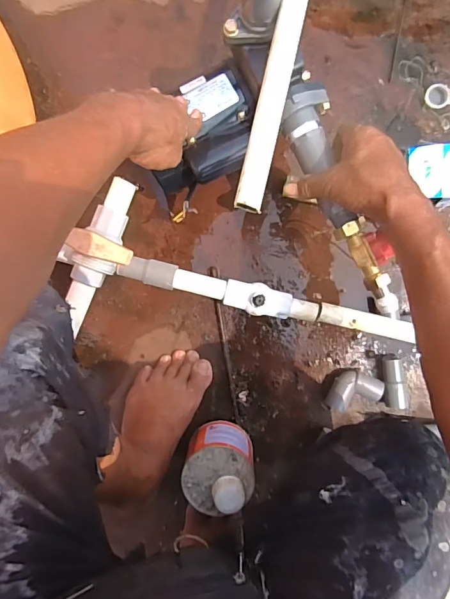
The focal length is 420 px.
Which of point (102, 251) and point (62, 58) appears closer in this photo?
point (102, 251)

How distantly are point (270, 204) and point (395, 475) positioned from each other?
0.417 metres

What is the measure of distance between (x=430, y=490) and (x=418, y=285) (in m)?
0.192

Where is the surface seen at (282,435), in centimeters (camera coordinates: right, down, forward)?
(9.1, 21.4, 66.0)

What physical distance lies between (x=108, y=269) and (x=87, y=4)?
0.474m

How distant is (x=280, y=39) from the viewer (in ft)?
1.369

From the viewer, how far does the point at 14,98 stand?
56.1 cm

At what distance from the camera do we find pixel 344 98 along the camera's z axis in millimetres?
642

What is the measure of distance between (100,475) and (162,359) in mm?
281

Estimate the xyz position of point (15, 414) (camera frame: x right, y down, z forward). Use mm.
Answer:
(-124, 68, 248)

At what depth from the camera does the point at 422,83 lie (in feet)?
2.103

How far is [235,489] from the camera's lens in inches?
21.58

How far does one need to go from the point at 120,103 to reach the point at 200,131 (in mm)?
202

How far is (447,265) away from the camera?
1.157 ft

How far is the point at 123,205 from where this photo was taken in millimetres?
473

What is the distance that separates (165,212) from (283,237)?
0.189 meters

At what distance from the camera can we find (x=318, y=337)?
2.124 feet

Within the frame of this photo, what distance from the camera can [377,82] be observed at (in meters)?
0.638

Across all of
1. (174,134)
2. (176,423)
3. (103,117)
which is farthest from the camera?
(176,423)

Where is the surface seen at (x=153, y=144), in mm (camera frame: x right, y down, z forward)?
(-64, -139, 376)

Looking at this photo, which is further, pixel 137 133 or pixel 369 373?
pixel 369 373

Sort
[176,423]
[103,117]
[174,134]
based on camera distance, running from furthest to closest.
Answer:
[176,423] → [174,134] → [103,117]

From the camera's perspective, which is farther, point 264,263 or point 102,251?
point 264,263
